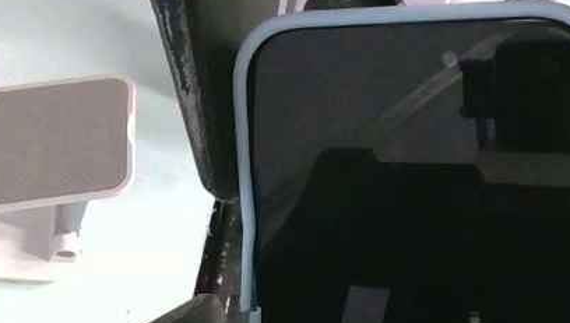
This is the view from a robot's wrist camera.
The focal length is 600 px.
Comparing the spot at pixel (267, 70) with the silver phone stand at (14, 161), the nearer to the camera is the spot at pixel (267, 70).
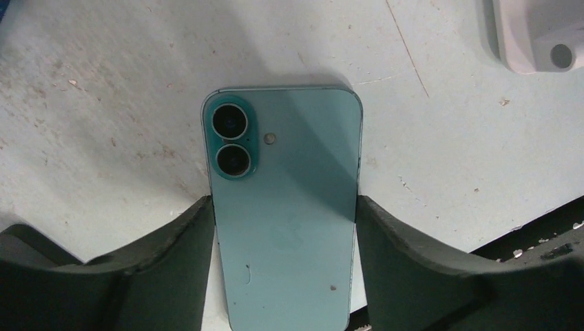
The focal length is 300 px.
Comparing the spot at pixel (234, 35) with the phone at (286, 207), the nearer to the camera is the spot at pixel (234, 35).
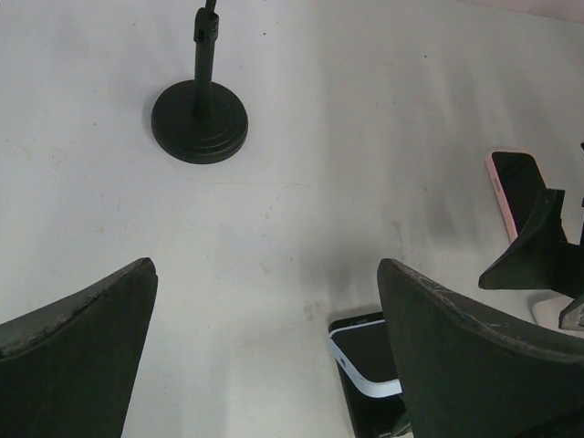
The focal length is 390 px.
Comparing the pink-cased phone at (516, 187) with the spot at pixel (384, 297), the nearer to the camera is the spot at pixel (384, 297).
